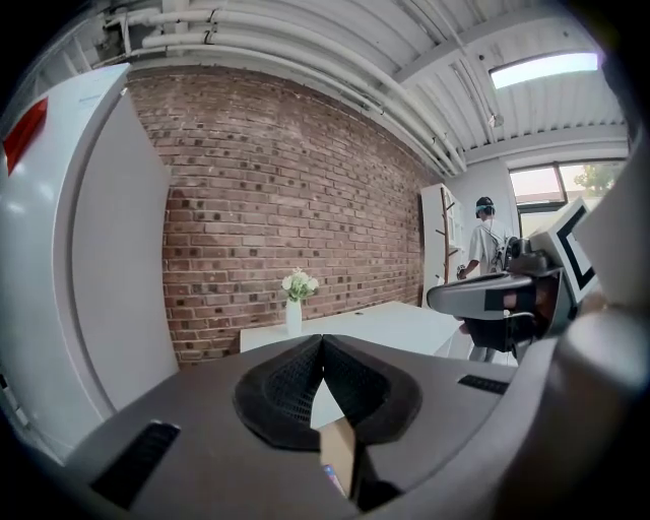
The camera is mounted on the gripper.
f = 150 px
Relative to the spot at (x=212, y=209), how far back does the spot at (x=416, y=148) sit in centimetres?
99.9cm.
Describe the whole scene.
A wide-angle view from a gripper shows a room with a brick wall, a white table, and white pipes running along a pale ceiling. A white vase of pale flowers stands by the wall, and a large white cabinet-like surface with a red patch is on the left. On the right, someone in a light top and dark headgear stands near a window, with some grey and black equipment in front.
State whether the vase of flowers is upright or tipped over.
Standing upright
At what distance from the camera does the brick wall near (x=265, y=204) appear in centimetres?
77.0cm.
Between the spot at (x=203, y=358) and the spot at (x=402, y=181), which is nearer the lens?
The spot at (x=203, y=358).
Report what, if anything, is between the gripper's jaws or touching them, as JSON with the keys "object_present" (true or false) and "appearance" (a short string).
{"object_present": true, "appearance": "flat-sided tan or beige object with a paler top part"}
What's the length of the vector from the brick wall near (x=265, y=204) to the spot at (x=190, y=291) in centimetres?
58.4cm.
